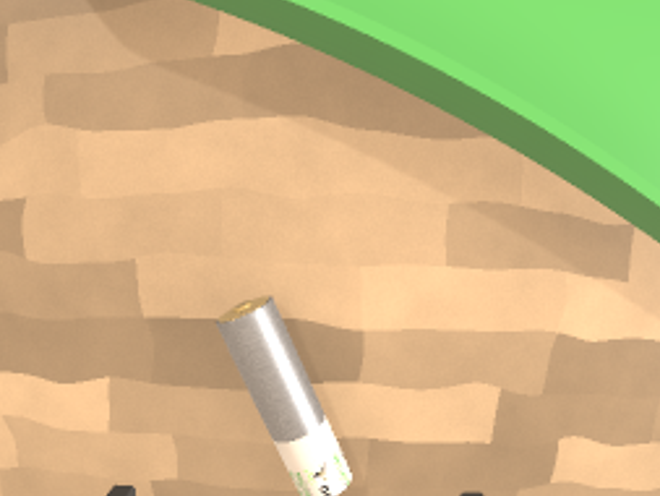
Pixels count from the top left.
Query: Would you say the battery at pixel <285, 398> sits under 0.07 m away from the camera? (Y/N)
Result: N
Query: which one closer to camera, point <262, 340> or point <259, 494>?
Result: Point <262, 340>
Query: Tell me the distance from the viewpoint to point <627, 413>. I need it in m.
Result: Roughly 0.186 m
